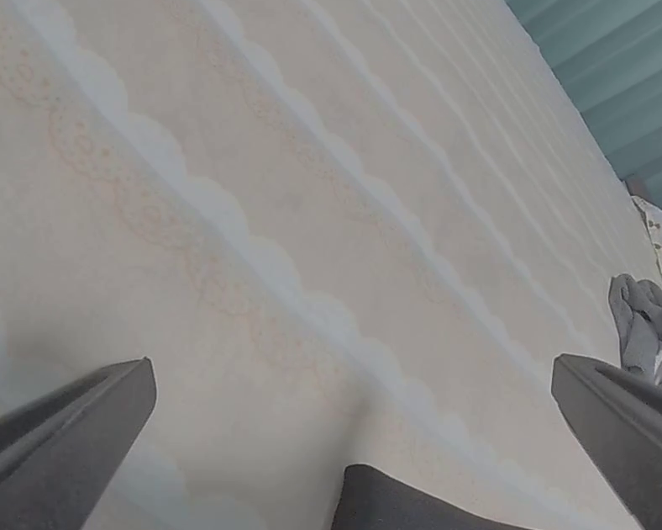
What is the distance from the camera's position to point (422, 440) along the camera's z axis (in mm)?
177

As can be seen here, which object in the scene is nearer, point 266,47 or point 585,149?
point 266,47

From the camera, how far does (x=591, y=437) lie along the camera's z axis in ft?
0.27

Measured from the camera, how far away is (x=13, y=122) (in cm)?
10.1

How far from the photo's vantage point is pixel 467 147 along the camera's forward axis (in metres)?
0.31

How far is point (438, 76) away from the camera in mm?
322

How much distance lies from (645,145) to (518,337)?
154.9 centimetres

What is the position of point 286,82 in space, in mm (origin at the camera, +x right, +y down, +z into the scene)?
(-22, -82, 187)

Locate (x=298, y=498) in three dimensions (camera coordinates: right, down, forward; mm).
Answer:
(-10, 72, 132)

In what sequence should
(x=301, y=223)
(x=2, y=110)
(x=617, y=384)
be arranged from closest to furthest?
1. (x=617, y=384)
2. (x=2, y=110)
3. (x=301, y=223)

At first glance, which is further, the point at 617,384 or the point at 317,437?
the point at 317,437

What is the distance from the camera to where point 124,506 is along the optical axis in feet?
0.32

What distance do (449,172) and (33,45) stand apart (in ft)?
0.78

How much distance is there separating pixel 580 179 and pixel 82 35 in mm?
685

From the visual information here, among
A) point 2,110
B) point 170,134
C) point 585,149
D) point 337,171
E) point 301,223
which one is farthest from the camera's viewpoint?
point 585,149

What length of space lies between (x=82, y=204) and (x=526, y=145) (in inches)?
17.89

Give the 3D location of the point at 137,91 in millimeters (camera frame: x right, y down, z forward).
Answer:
(-66, -55, 132)

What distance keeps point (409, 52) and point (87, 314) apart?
11.22 inches

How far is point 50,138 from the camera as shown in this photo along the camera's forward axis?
10.8 cm

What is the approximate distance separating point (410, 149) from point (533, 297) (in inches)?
5.90

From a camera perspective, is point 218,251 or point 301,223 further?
point 301,223

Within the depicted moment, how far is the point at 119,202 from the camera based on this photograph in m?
0.12

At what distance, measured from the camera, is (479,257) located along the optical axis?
0.27 metres
